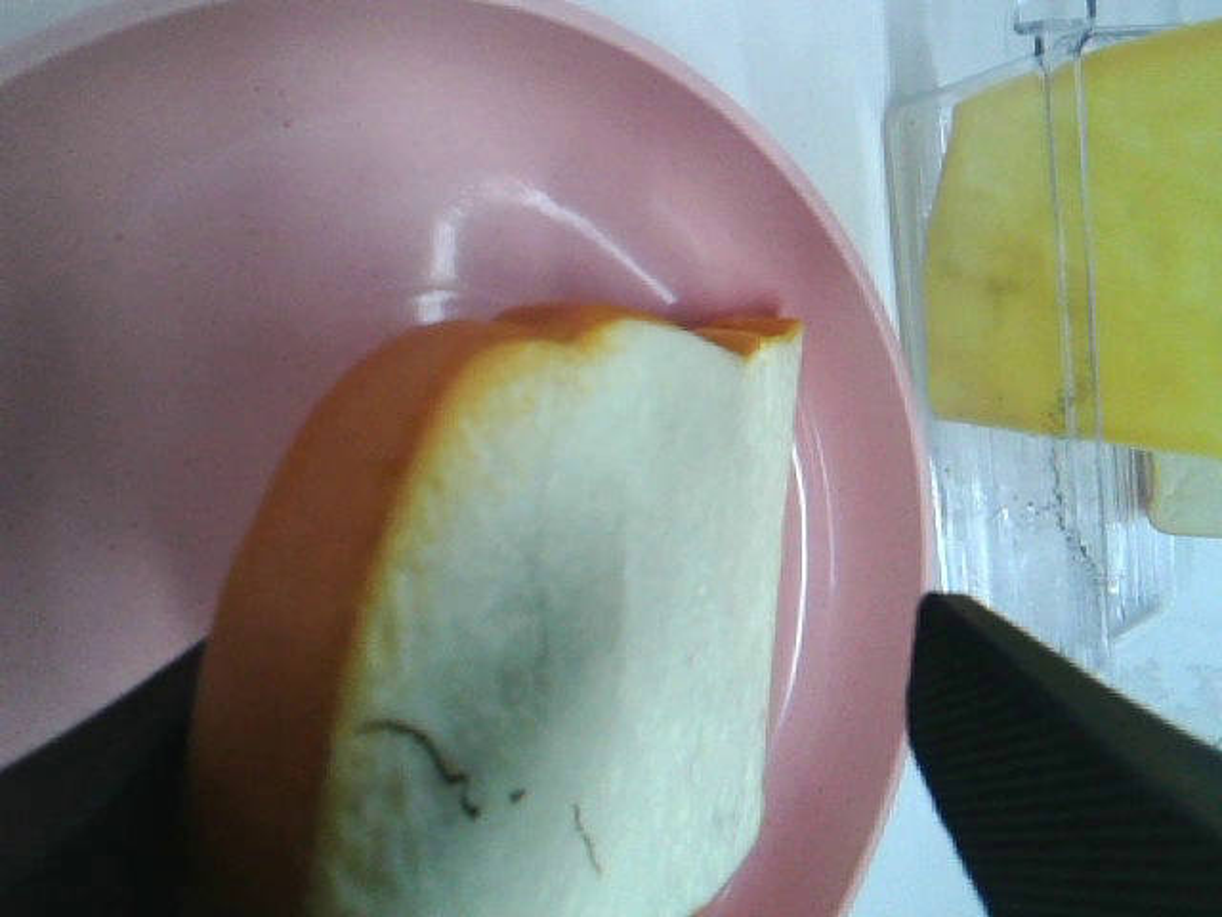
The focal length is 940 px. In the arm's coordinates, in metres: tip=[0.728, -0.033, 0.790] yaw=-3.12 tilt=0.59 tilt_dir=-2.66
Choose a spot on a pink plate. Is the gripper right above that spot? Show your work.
Pink plate: at (249, 190)
Where the gripper would land: (440, 561)
Offset right in the picture ~ -0.032 m
Offset up in the picture ~ 0.063 m
Picture right, in the arm's axes = (cos(yaw), sin(yaw)) = (cos(-3.12), sin(-3.12)) = (-1.000, -0.022)
Picture up, in the arm's axes = (-sin(yaw), cos(yaw)) = (0.022, -1.000)
Move = offset right * picture right + offset up * picture up = -0.032 * (-1.000, -0.022) + 0.063 * (0.022, -1.000) = (0.033, -0.062) m
Target = tip + move = (0.728, -0.033) + (0.033, -0.062) = (0.761, -0.095) m
Distance to move = sqrt(0.033**2 + (-0.062)**2) = 0.070 m
Lined up (within 0.02 m)? 0.070 >= 0.02, so no
